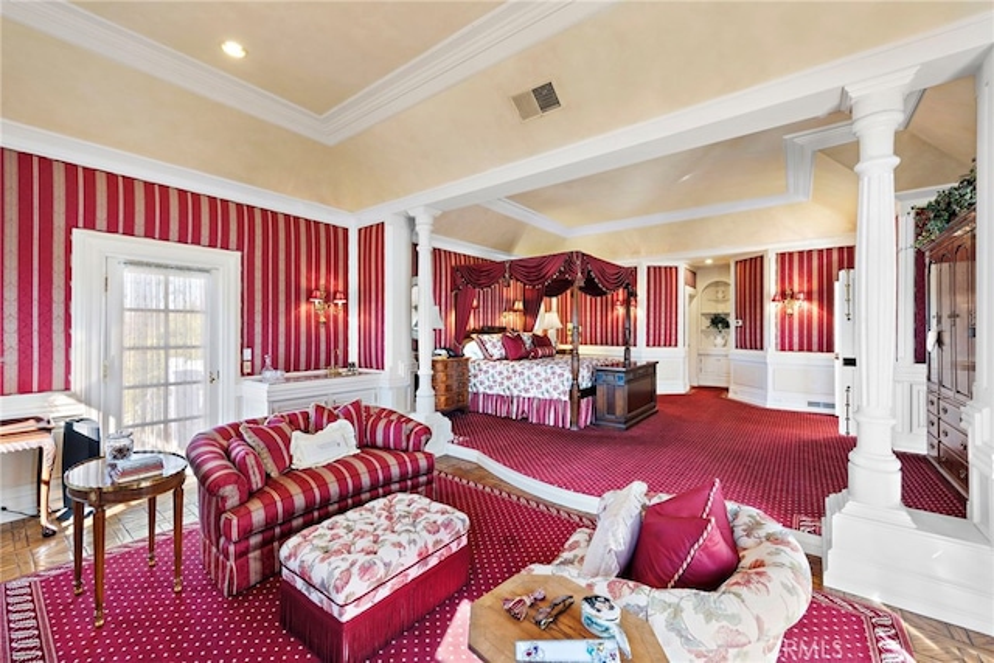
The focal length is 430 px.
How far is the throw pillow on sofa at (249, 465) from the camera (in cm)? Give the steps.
Edges: (232, 438), (262, 488)
Actual size ~ 34.6 cm
Size in pixels = sqrt((262 - 232)**2 + (488 - 438)**2) = 58 px
Depth = focal length * actual size / size in pixels = 430 * 34.6 / 58 = 256.5 cm
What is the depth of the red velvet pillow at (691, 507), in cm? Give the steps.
Edges: (645, 509), (736, 551)
Actual size ~ 37.7 cm
Size in pixels = sqrt((736 - 645)**2 + (551 - 509)**2) = 100 px
Depth = focal length * actual size / size in pixels = 430 * 37.7 / 100 = 162.1 cm
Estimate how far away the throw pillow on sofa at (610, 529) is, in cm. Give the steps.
Edges: (632, 481), (605, 578)
Actual size ~ 38.7 cm
Size in pixels = sqrt((632 - 605)**2 + (578 - 481)**2) = 101 px
Depth = focal length * actual size / size in pixels = 430 * 38.7 / 101 = 164.8 cm
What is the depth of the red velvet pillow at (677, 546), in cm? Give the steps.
Edges: (631, 559), (739, 559)
Actual size ~ 36.5 cm
Size in pixels = 739 - 631 = 108 px
Depth = focal length * actual size / size in pixels = 430 * 36.5 / 108 = 145.3 cm
